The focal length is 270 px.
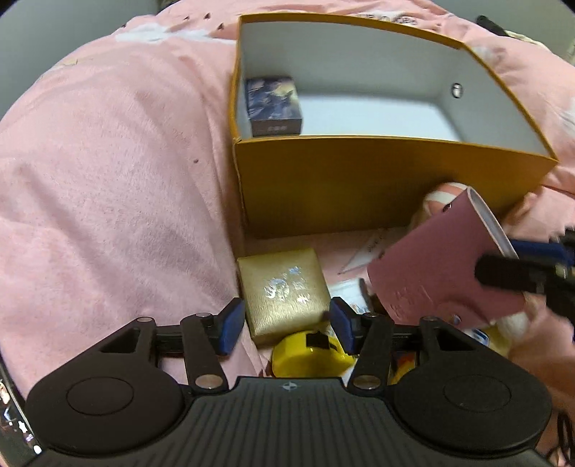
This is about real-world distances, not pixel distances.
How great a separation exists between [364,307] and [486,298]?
0.357ft

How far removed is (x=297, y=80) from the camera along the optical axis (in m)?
0.30

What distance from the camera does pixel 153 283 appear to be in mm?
105

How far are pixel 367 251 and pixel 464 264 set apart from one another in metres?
0.11

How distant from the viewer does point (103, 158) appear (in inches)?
4.03

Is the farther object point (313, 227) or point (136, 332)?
point (313, 227)

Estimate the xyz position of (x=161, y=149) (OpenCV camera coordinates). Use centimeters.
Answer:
(-7.0, -4.8, 12.8)

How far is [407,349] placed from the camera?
0.299 ft

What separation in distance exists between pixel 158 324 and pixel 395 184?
16.1 centimetres

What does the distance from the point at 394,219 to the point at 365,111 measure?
0.17 meters

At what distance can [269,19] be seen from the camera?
0.21m

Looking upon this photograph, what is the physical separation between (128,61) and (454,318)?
295mm

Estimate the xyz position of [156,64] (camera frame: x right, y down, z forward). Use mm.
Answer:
(-112, -145, 168)

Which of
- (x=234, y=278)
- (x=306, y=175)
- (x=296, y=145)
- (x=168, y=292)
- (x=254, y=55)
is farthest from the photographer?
(x=254, y=55)

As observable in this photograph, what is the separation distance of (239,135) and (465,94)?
12.66 inches

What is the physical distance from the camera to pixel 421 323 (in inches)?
3.48

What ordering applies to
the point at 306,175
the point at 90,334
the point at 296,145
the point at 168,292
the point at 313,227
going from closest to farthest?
the point at 90,334, the point at 168,292, the point at 296,145, the point at 306,175, the point at 313,227

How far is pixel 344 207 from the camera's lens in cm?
19.0

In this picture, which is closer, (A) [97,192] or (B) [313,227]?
(A) [97,192]

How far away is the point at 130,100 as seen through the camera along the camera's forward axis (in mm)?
120

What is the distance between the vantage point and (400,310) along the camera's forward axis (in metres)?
0.16

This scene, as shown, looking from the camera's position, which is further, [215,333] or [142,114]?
[142,114]

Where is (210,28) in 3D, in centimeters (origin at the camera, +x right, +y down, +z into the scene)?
(-12.3, -32.3, 30.6)
